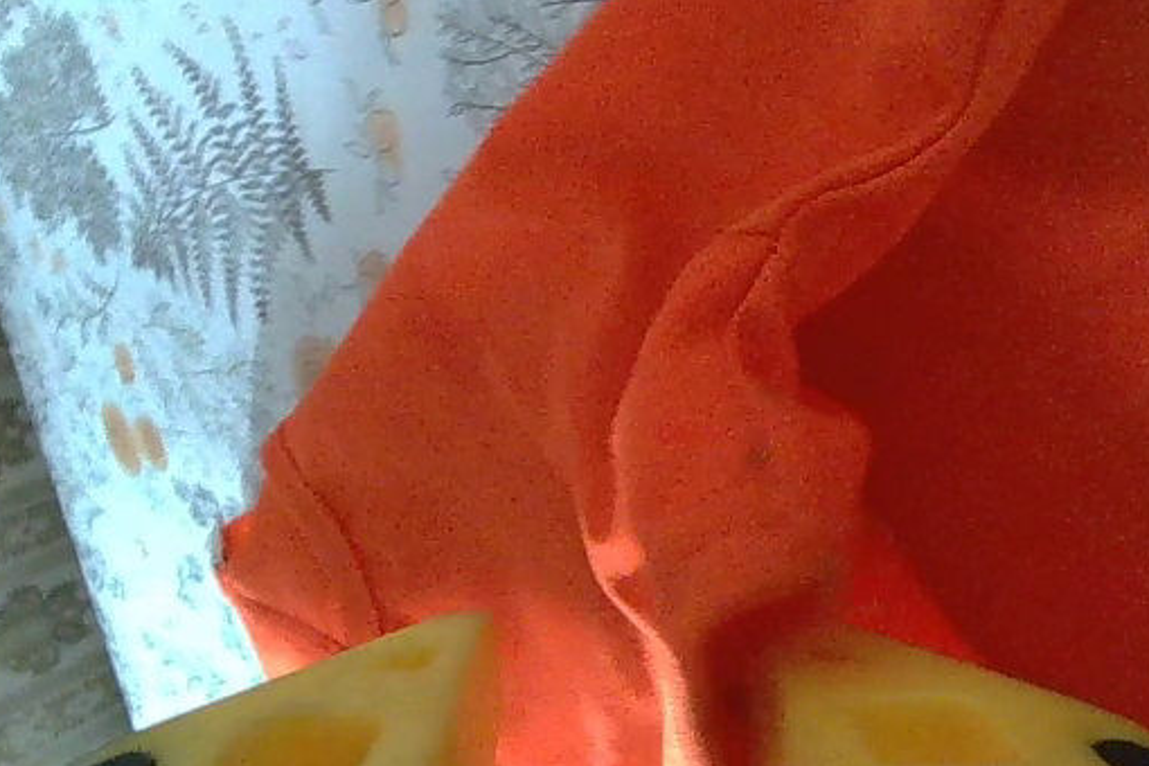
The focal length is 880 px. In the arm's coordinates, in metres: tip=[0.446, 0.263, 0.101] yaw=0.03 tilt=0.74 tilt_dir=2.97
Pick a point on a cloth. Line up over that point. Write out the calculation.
Cloth: pixel (573, 435)
Going straight down, the gripper lands at: (924, 415)
Offset right in the picture ≈ -0.072 m
Offset up in the picture ≈ -0.020 m
Picture right, in the arm's axes = (cos(yaw), sin(yaw)) = (cos(0.03), sin(0.03)) = (1.000, 0.030)
Picture up, in the arm's axes = (-sin(yaw), cos(yaw)) = (-0.030, 1.000)
Move = offset right × picture right + offset up × picture up = -0.072 × (1.000, 0.030) + (-0.020) × (-0.030, 1.000) = (-0.071, -0.022) m
Target = tip + move = (0.446, 0.263) + (-0.071, -0.022) = (0.375, 0.241) m
Distance to move = √((-0.071)² + (-0.022)²) = 0.074 m
Lined up before the move (within 0.02 m)? 0.074 ≥ 0.02, so no
